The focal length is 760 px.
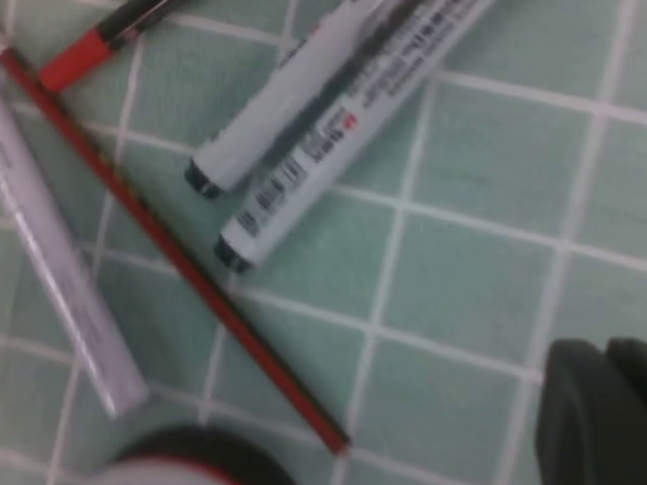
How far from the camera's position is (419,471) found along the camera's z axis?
24.5cm

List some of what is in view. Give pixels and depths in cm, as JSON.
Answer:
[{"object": "pen", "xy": [364, 112], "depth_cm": 23.2}, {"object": "white tube", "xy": [33, 211], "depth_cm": 24.4}, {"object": "red pencil", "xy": [158, 231], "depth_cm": 24.7}]

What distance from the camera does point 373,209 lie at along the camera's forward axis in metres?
0.24

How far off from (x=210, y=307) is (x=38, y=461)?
0.287 feet

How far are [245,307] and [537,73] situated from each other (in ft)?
0.39

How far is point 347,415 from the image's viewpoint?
24.7 cm

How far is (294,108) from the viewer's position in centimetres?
22.9

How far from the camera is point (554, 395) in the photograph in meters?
0.11

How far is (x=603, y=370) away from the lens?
101 mm

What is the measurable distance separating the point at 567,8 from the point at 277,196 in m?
0.10

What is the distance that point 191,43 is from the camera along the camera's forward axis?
0.24m

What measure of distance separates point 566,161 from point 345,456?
11.7cm

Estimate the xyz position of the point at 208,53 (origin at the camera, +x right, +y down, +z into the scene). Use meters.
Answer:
(-0.037, -0.061, 0.244)

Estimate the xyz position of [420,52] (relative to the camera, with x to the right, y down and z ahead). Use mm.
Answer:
(29, -56, 226)

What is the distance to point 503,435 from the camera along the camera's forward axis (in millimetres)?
241
